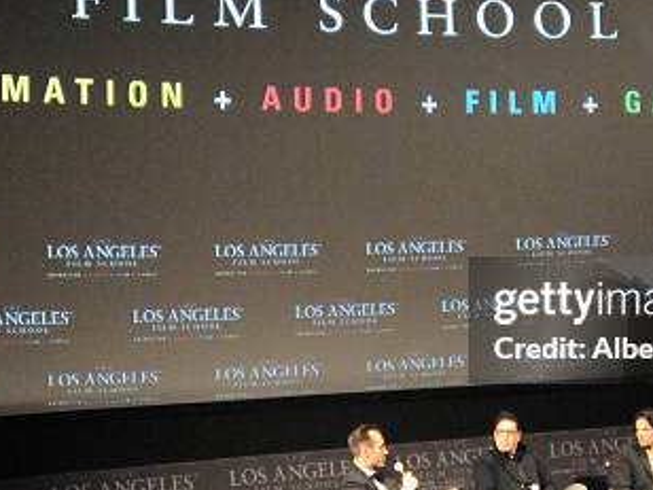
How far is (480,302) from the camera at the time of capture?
7.45 m

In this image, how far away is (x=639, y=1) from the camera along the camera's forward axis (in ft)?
25.5

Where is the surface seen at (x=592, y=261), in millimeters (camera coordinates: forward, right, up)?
(7681, 1327, -85)

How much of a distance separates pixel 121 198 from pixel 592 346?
257 cm

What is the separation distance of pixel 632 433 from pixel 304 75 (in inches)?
97.5

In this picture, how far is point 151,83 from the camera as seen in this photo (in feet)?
22.7

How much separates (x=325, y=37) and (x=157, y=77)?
84 centimetres

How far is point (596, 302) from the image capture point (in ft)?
25.3

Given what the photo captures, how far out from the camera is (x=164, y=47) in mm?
6938

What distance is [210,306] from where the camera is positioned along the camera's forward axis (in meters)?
7.01

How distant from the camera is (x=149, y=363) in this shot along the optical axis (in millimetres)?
6908

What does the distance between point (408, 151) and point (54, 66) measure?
5.70ft

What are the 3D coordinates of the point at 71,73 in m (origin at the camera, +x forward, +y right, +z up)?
(6.76, -1.12, 0.75)

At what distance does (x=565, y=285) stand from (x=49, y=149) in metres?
2.64

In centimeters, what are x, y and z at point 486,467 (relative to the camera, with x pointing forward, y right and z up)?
(712, 73, -102)

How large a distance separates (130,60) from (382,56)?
1235 millimetres

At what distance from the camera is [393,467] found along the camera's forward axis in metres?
7.29

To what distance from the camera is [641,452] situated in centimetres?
739
